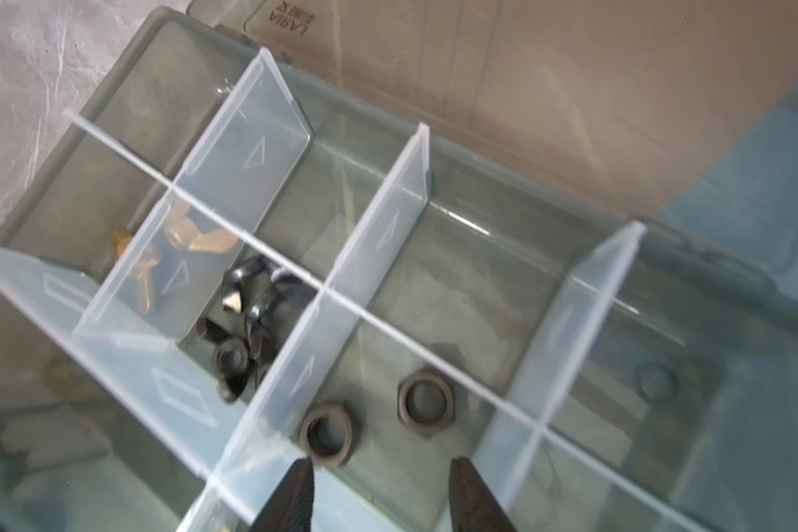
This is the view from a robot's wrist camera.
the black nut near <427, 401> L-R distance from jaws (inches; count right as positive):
0.9
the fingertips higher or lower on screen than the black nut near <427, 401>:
lower
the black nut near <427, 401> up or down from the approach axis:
down
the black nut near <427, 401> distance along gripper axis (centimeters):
4.9
